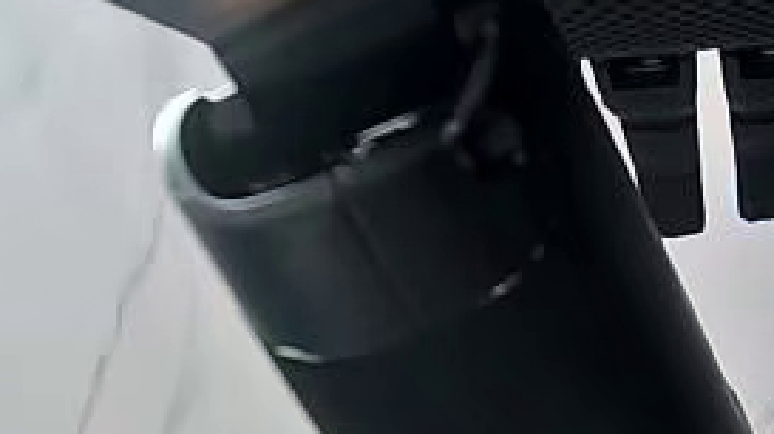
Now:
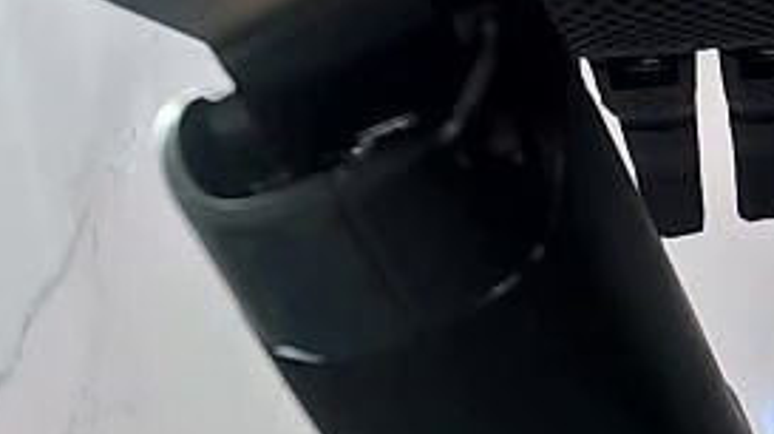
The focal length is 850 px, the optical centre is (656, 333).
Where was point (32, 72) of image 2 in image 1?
[74, 82]
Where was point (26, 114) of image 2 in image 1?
[77, 121]
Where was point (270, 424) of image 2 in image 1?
hidden
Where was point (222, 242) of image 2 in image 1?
on the gripper
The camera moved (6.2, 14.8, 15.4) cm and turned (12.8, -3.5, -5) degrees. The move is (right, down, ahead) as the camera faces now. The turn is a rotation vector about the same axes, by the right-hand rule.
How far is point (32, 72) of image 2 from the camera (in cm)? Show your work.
In image 1: (74, 82)
Lens distortion: small
Without the rotation = (74, 82) rotated by (-12.8, 3.5, 5) degrees = (184, 241)
Parallax in y = 241 - 72 = 169 px
Pixels from centre = 241 - 333 = -92 px
Depth = (focal length × move down - pixels from centre × move ahead) / parallax = (850 × 14.8 - (-92) × 15.4) / 169 = (12580 - (-1416.8)) / 169 = 13996.8 / 169 = 82.8 cm
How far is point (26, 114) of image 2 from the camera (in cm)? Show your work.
In image 1: (77, 121)
Lens distortion: small
Without the rotation = (77, 121) rotated by (-12.8, 3.5, 5) degrees = (179, 276)
Parallax in y = 276 - 114 = 162 px
Pixels from centre = 276 - 333 = -57 px
Depth = (focal length × move down - pixels from centre × move ahead) / parallax = (850 × 14.8 - (-57) × 15.4) / 162 = (12580 - (-877.8)) / 162 = 13457.8 / 162 = 83.1 cm
